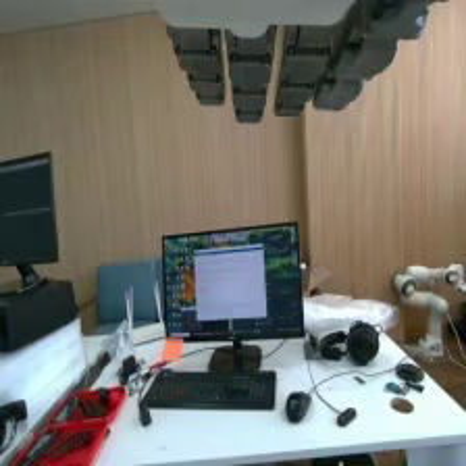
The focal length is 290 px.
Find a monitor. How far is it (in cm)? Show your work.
Position in the image: (231, 281)
Endpoints: (164, 296), (299, 288)
Span in the image = √((299 - 164)² + (296 - 288)²) = 135 px
Physical span ≈ 53.8 cm
Depth = focal length × physical span / span in the image = 290 × 53.8 / 135 = 115.6 cm
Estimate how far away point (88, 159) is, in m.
2.776
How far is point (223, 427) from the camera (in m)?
0.830
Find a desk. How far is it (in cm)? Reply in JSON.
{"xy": [248, 429], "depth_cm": 81.3}
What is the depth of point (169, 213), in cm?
279.0
